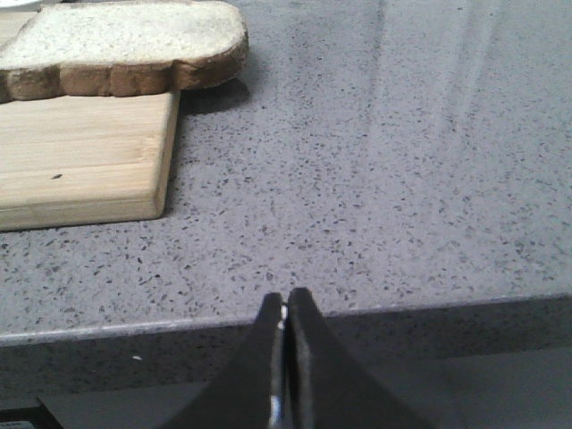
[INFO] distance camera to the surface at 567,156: 222 millimeters
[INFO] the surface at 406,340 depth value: 161 millimeters
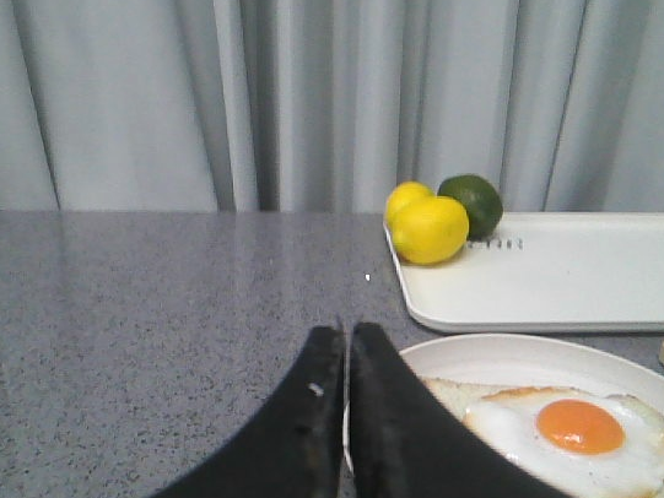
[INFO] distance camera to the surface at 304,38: 693 millimeters
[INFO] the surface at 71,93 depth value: 714 millimeters
